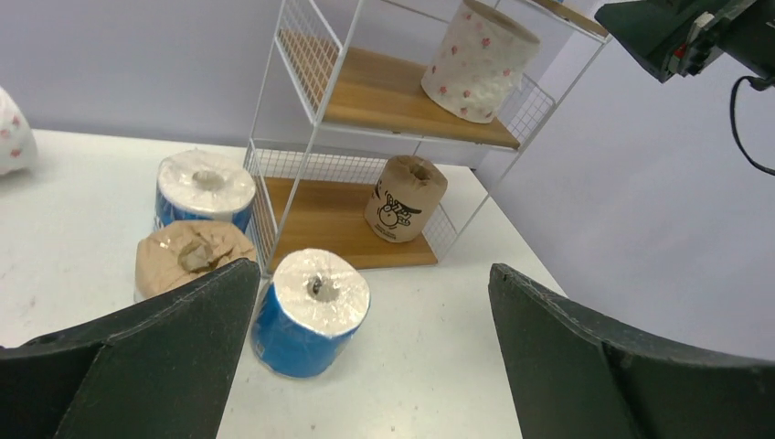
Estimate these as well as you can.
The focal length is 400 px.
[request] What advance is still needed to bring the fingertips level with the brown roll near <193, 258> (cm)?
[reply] 13.1 cm
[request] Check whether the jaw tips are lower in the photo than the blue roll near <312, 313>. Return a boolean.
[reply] False
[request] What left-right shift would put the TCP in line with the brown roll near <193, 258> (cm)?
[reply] 18.1 cm to the left
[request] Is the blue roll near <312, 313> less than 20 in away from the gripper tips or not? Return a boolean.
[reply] True
